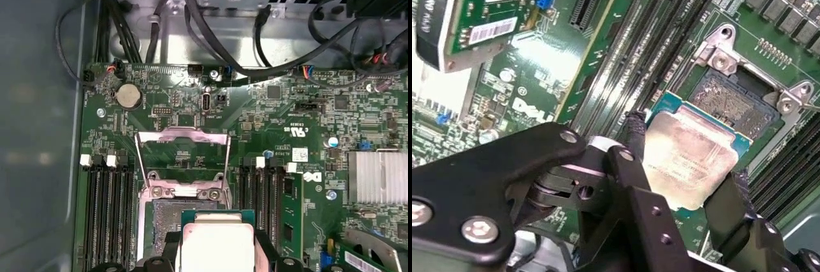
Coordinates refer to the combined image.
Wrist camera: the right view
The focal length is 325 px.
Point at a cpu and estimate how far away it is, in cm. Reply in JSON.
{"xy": [685, 151], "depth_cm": 14.0}
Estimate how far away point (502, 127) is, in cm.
20.4
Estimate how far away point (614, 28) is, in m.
0.16
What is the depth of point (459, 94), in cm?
18.4
